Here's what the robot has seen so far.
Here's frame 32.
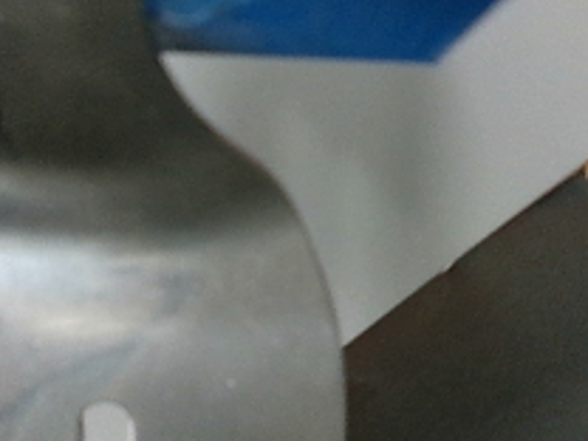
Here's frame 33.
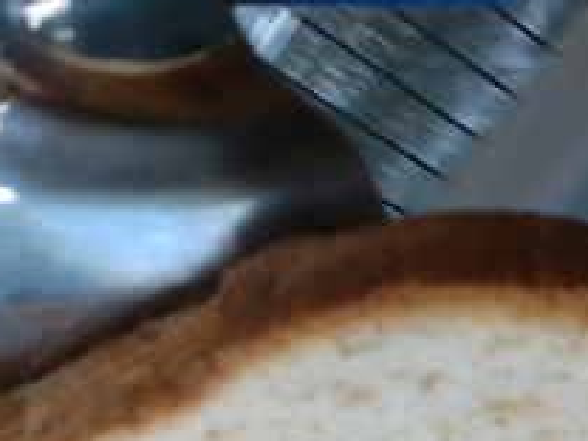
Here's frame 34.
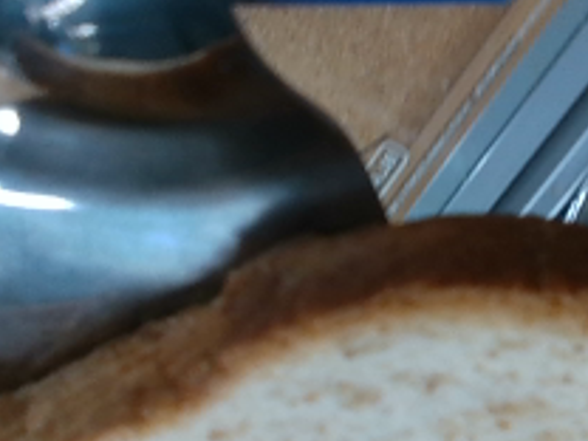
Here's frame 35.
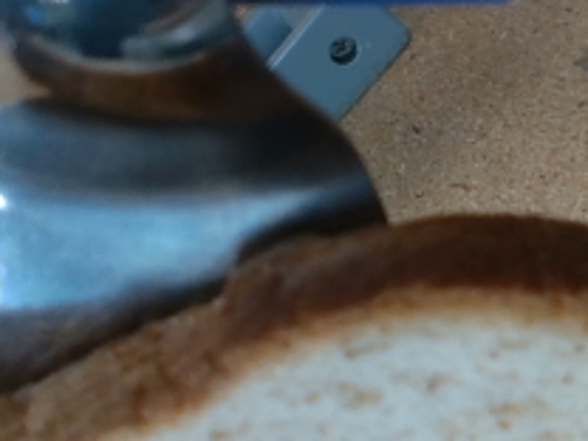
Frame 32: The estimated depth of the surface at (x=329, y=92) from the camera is 14 centimeters.
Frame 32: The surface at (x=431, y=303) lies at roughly 42 centimeters from the camera.
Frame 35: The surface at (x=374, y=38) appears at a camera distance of 26 centimeters.
